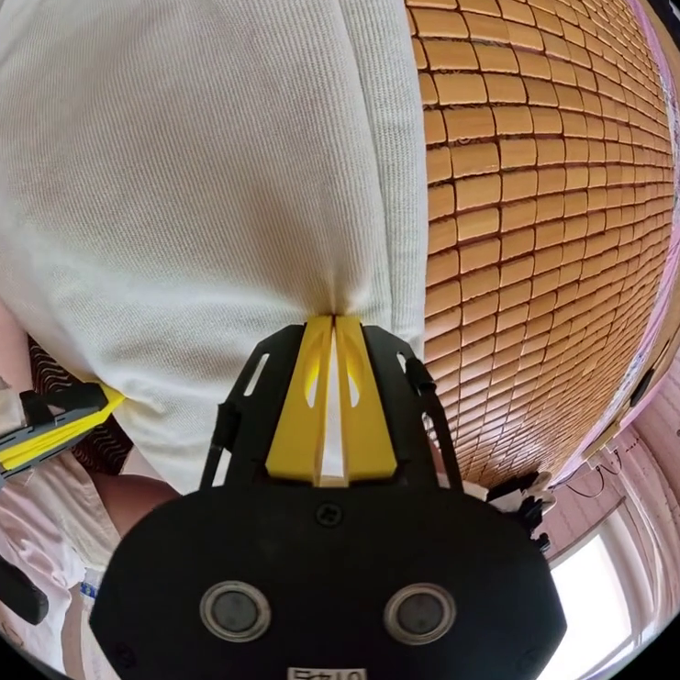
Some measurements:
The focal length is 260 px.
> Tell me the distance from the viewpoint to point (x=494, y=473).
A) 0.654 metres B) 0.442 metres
B
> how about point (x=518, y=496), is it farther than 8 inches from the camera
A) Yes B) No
A
